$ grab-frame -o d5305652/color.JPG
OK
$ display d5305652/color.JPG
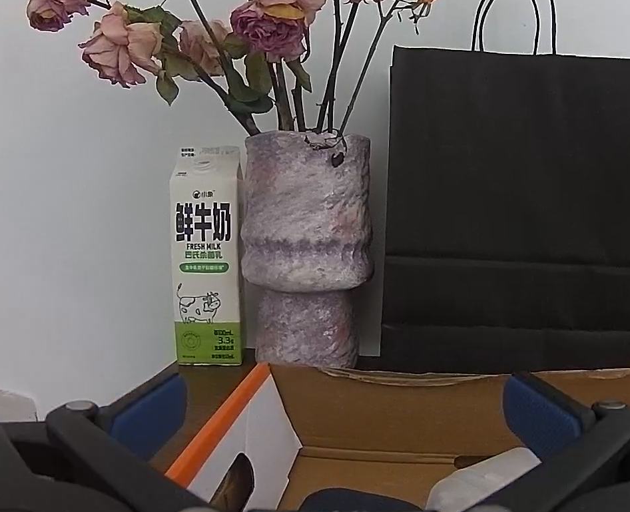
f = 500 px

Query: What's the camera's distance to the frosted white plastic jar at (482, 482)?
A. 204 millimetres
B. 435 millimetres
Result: A. 204 millimetres
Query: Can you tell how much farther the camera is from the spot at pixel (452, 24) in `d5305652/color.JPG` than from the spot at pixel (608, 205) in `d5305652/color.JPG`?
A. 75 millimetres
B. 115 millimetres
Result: B. 115 millimetres
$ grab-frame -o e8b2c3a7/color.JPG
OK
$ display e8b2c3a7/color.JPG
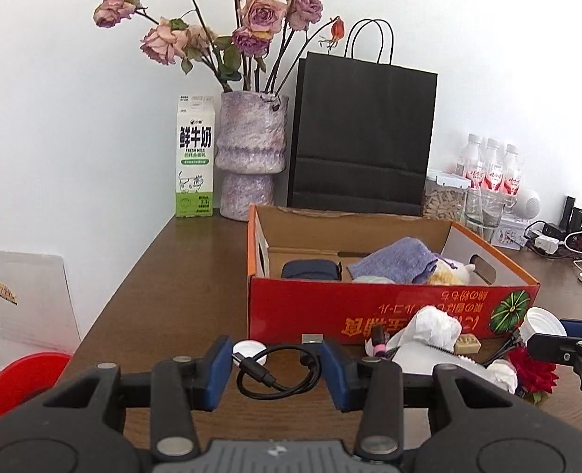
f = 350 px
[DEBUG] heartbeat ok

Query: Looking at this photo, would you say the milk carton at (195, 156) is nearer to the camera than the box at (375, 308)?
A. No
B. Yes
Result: A. No
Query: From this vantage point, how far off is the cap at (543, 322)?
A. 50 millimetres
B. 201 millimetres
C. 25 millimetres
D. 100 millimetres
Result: B. 201 millimetres
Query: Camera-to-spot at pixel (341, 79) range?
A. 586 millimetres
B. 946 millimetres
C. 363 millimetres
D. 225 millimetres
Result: A. 586 millimetres
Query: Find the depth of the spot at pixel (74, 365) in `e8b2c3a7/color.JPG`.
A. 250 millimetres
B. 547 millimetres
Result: A. 250 millimetres
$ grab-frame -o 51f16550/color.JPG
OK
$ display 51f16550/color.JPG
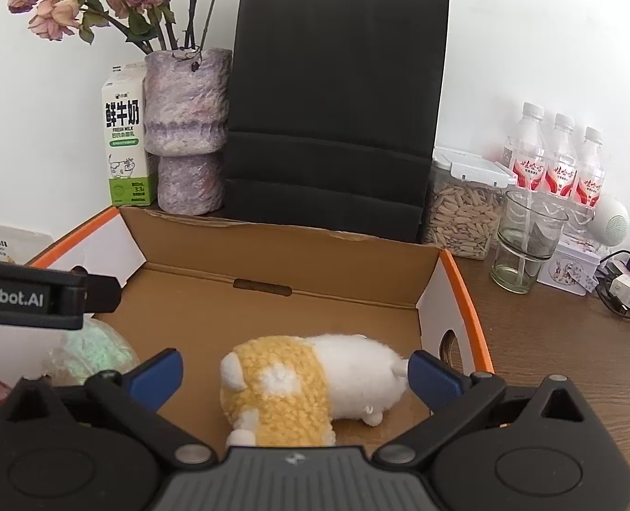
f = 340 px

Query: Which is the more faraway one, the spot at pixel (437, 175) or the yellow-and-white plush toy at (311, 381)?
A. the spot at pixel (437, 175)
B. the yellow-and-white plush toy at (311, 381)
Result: A. the spot at pixel (437, 175)
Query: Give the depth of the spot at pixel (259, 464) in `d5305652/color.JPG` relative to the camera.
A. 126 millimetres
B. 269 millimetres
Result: B. 269 millimetres
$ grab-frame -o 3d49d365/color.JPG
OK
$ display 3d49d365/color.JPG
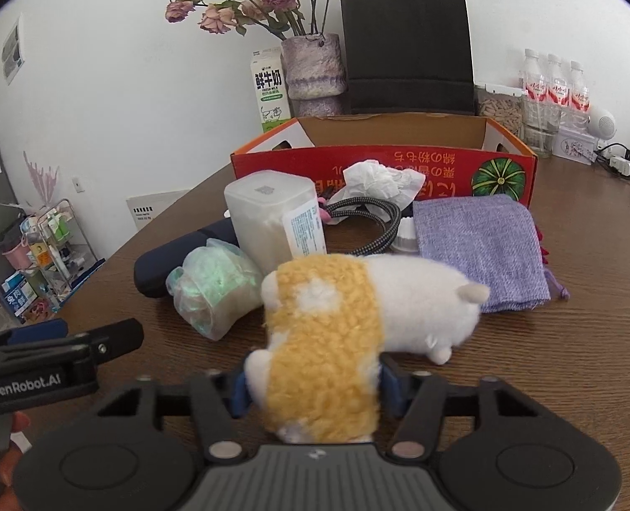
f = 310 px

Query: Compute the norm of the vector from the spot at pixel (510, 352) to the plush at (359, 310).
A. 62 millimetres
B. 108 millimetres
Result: B. 108 millimetres
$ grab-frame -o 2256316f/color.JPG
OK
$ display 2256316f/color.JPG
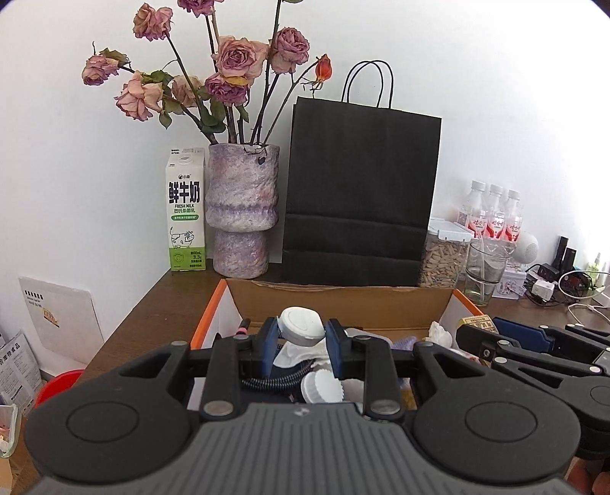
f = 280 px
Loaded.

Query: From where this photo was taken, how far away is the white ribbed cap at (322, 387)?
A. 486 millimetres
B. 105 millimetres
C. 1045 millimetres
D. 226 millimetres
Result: D. 226 millimetres
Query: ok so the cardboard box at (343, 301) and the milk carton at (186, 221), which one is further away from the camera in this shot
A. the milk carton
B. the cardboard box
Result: A. the milk carton
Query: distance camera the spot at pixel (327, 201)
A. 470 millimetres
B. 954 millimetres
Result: A. 470 millimetres
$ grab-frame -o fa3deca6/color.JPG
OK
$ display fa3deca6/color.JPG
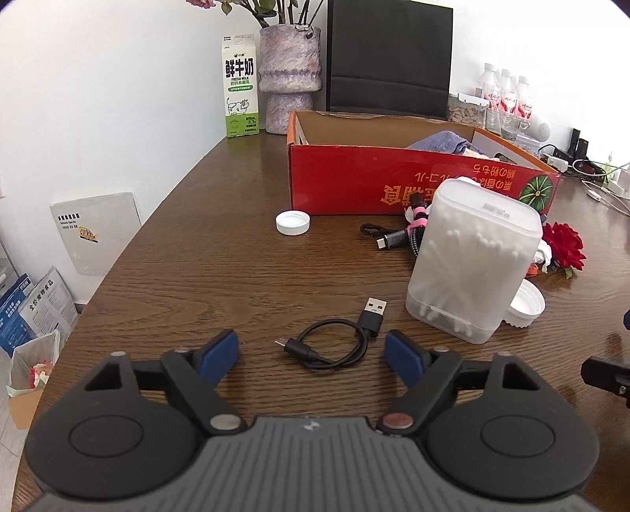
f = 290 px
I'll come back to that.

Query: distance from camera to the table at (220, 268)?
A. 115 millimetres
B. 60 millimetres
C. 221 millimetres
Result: C. 221 millimetres
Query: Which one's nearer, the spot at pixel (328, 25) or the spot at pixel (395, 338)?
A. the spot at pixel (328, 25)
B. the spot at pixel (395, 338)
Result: B. the spot at pixel (395, 338)
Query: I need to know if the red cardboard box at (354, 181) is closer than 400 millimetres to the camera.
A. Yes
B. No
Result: A. Yes
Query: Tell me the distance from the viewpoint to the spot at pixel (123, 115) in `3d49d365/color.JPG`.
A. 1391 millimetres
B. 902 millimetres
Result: B. 902 millimetres
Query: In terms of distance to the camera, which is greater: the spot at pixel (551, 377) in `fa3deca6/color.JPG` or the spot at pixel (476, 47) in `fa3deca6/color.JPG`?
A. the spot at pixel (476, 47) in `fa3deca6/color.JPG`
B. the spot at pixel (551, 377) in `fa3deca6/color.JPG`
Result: A. the spot at pixel (476, 47) in `fa3deca6/color.JPG`
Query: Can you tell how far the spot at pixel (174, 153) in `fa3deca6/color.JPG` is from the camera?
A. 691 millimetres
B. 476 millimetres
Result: A. 691 millimetres
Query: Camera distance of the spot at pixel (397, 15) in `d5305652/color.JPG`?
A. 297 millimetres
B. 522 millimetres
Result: B. 522 millimetres
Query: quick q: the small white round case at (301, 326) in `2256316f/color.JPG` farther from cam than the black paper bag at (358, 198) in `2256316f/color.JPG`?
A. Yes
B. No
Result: B. No
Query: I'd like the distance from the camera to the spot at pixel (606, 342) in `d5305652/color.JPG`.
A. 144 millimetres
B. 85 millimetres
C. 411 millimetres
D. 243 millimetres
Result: C. 411 millimetres
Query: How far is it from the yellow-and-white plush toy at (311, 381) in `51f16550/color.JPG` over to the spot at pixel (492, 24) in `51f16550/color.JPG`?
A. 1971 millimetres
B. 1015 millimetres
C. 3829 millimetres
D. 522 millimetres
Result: D. 522 millimetres
